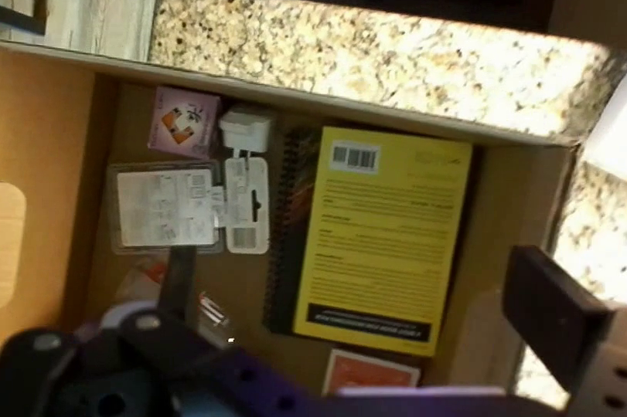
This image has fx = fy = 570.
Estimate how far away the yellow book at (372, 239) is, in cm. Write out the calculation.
True span ~ 17.7 cm
Opposite edges: (276, 225), (455, 252)
Span in pixels = sqrt((455 - 276)**2 + (252 - 225)**2) = 181 px
Depth = focal length * true span / span in pixels = 570 * 17.7 / 181 = 55.7 cm
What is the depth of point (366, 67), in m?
0.572
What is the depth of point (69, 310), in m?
0.620
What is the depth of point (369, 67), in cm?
57.1
